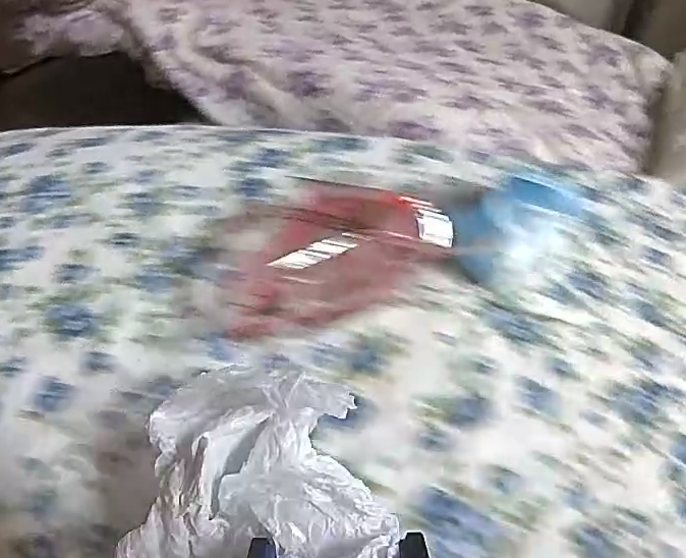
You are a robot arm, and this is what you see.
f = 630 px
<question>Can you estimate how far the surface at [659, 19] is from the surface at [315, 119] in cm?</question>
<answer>97.1cm</answer>
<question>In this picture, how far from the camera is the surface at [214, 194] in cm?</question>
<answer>26.6cm</answer>
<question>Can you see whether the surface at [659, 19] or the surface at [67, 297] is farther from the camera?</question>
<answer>the surface at [659, 19]</answer>
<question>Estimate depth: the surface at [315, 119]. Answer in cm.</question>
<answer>69.8cm</answer>
